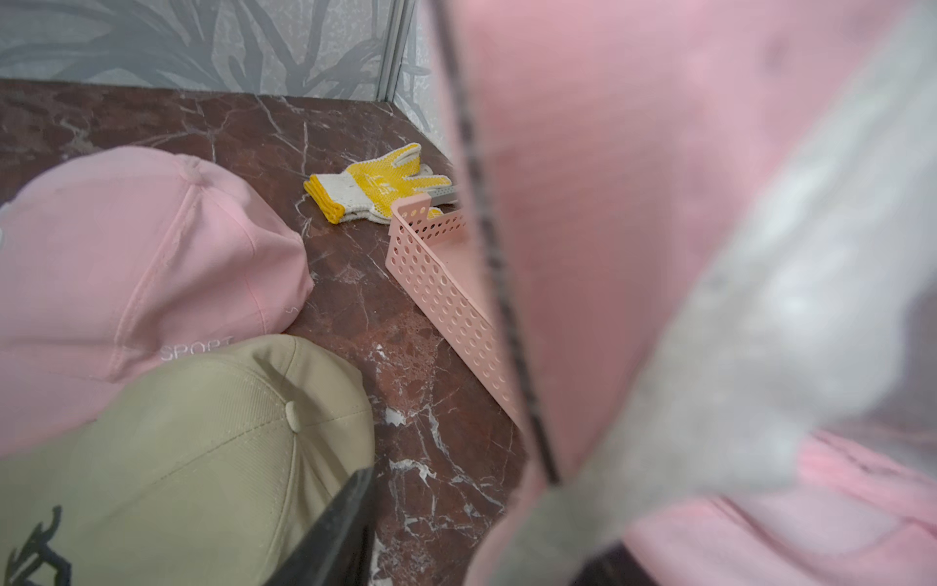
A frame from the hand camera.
The gripper needs to line up with the beige cap at (187, 489); what side-to-side move does that take (centimetres)?
12 centimetres left
Where does the beige cap at (187, 489) lie vertically with respect to the gripper's line of approach, according to the wrist camera (centimetres)?
5 centimetres down
How far is the pink cap at (154, 267) from the end of the gripper fingers (centimetres)?
Approx. 23 centimetres
Which way should the end effector shift to line up with the basket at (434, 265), left or right?
Left
